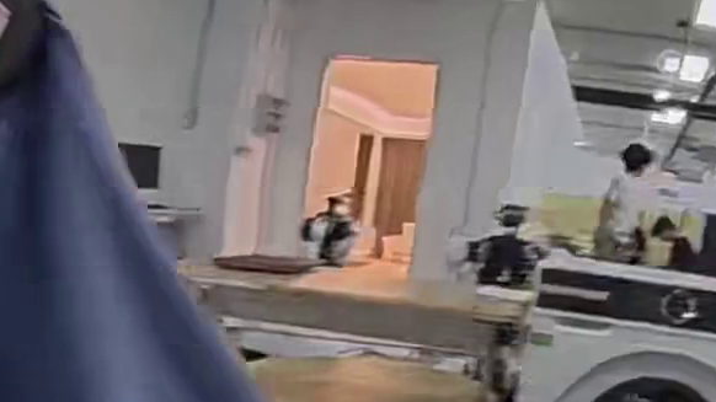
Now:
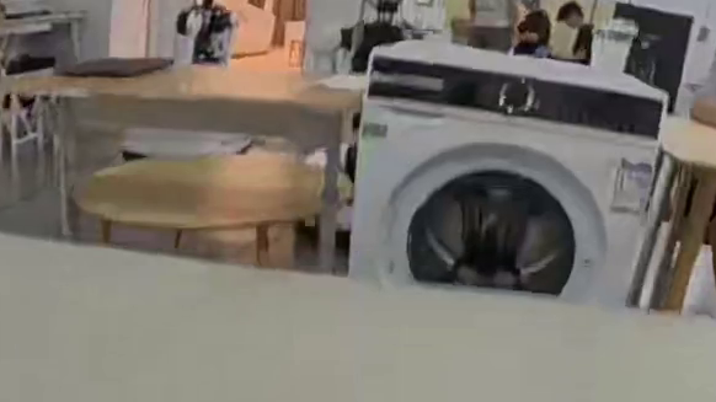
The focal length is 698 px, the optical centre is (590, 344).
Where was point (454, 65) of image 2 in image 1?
[620, 277]
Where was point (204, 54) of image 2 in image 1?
[327, 259]
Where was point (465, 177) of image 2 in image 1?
[624, 385]
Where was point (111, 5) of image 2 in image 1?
[225, 206]
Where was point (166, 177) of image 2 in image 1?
[291, 375]
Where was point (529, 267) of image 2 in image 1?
out of view
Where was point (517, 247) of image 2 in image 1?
out of view
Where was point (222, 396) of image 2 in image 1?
out of view
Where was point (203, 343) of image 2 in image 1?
out of view
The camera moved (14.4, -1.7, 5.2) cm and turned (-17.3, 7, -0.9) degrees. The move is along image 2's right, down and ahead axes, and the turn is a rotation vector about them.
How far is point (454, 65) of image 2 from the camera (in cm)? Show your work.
Match in image 1: (620, 277)
Lens distortion: too large to triangulate
Estimated depth ≈ 121.6 cm
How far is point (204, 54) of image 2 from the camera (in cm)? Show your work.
Match in image 1: (327, 259)
Lens distortion: too large to triangulate
Estimated depth ≈ 289.7 cm
